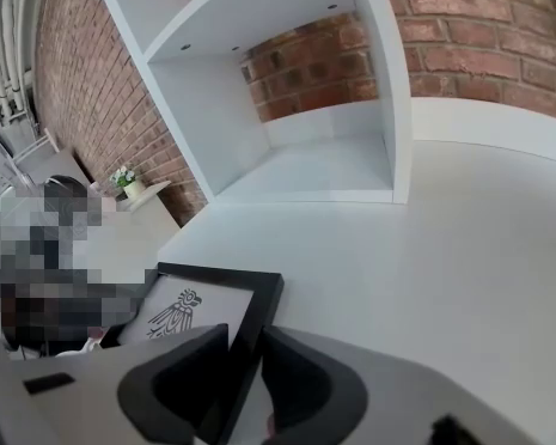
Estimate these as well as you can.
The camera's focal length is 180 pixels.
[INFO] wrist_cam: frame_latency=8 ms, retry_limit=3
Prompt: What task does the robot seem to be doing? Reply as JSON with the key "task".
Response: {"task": "handling a black picture frame at a white shelf unit"}

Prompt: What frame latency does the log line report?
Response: 8 ms

Prompt: From where the camera is, is the frame stand white shelves at column 312, row 86 the more distant one compared to the spot at pixel column 107, row 144? (Y/N)
Response: N.

Prompt: Which lies at the greater depth: the spot at pixel column 407, row 268 or the spot at pixel column 201, row 352?
Response: Probably the spot at pixel column 407, row 268.

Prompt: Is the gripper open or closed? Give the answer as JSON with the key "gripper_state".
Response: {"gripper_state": "closed"}

Prompt: Next: the spot at pixel column 285, row 183 or the spot at pixel column 267, row 396, which is closer to the camera?
Response: The closer one is the spot at pixel column 267, row 396.

Prompt: Would you say the spot at pixel column 318, row 105 is behind the spot at pixel column 196, row 244, depth-wise, from the camera's view? (Y/N)
Response: Y.

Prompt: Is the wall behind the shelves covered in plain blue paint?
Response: No, the wall is brick.

